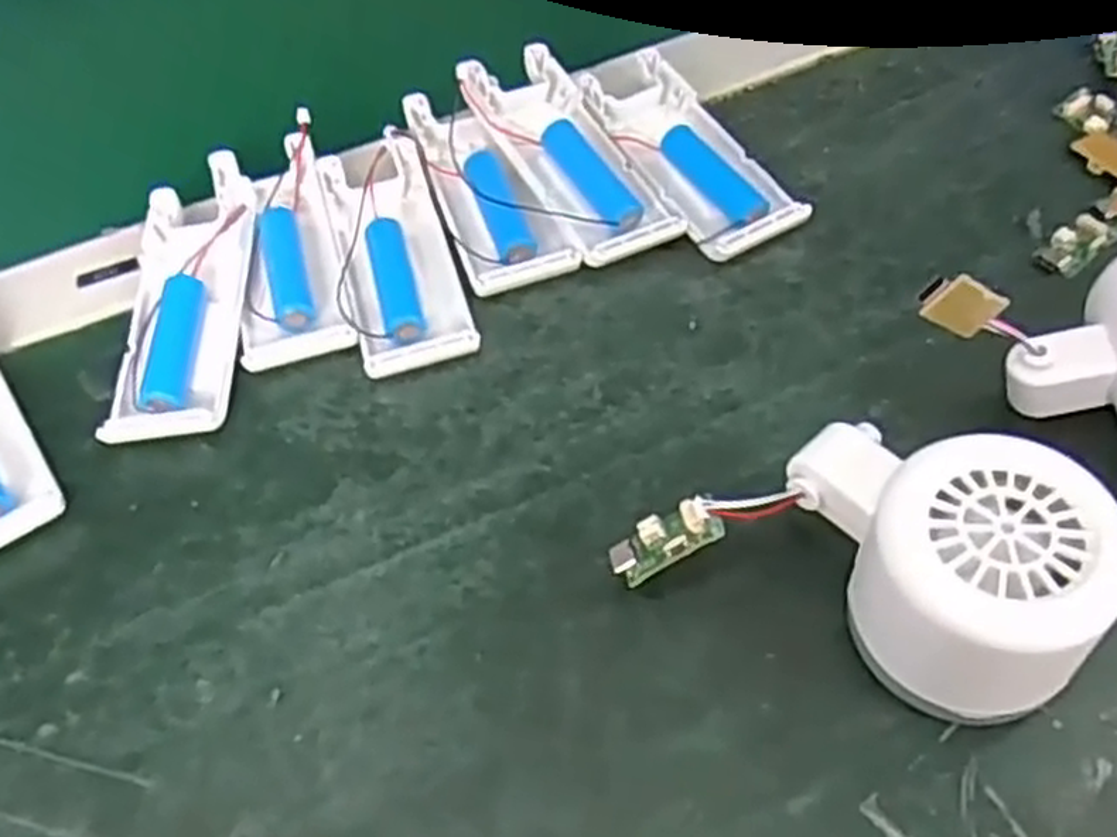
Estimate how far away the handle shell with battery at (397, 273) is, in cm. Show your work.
Edge pixels: (339, 156), (413, 370)
Actual size ≈ 8.2 cm
Size in pixels = √((413 - 339)² + (370 - 156)²) = 226 px
Focal length ≈ 1030 px
Depth = focal length · actual size / size in pixels = 1030 · 8.2 / 226 = 37.4 cm
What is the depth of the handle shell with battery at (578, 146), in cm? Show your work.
Edge pixels: (471, 59), (622, 259)
Actual size ≈ 9.3 cm
Size in pixels = √((622 - 471)² + (259 - 59)²) = 251 px
Depth = focal length · actual size / size in pixels = 1030 · 9.3 / 251 = 38.2 cm
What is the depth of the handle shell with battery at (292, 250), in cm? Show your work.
Edge pixels: (289, 133), (332, 352)
Actual size ≈ 8.2 cm
Size in pixels = √((332 - 289)² + (352 - 133)²) = 223 px
Depth = focal length · actual size / size in pixels = 1030 · 8.2 / 223 = 37.9 cm
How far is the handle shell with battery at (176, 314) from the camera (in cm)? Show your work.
Edge pixels: (224, 150), (157, 438)
Actual size ≈ 10.5 cm
Size in pixels = √((224 - 157)² + (438 - 150)²) = 296 px
Depth = focal length · actual size / size in pixels = 1030 · 10.5 / 296 = 36.5 cm
